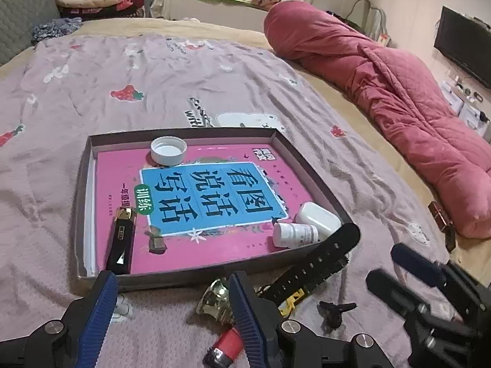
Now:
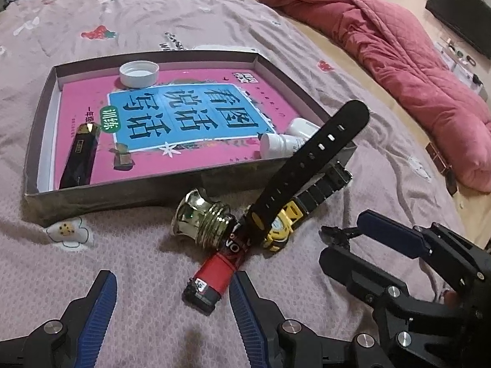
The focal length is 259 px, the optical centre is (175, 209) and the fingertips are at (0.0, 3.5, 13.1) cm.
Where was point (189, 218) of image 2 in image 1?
[213, 303]
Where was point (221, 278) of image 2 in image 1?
[234, 347]
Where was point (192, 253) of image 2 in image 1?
[212, 327]
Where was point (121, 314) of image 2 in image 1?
out of view
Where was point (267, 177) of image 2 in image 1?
[277, 262]
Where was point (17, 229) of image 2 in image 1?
[67, 300]
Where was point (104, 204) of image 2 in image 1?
[142, 286]
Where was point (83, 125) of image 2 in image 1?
[122, 209]
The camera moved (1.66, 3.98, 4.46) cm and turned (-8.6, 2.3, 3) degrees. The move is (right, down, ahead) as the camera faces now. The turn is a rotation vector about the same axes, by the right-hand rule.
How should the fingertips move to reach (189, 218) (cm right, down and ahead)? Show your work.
In image 1: (213, 303)
Lens distortion: too large to triangulate
Depth by eye ≈ 17.1 cm
Right of the camera = (x − centre x) × depth / focal length = (189 − 175) × 17.1 / 259 = 0.9 cm
Down from the camera = (y − centre y) × depth / focal length = (218 − 209) × 17.1 / 259 = 0.6 cm
From the fingertips = (right, down, depth) − fingertips = (0.9, 0.6, 17.1) − (0.0, 3.5, 13.1) = (0.9, -2.9, 4.0) cm
Between the fingers? no
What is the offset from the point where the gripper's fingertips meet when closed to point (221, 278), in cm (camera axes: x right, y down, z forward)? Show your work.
In image 1: (234, 347)
Lens distortion: too large to triangulate
Depth by eye ≈ 16.8 cm
Right of the camera ≈ 3.1 cm
Down from the camera ≈ 4.7 cm
From the fingertips = (right, down, depth) − fingertips = (3.1, 4.7, 16.8) − (0.0, 3.5, 13.1) = (3.1, 1.2, 3.7) cm
Between the fingers? no
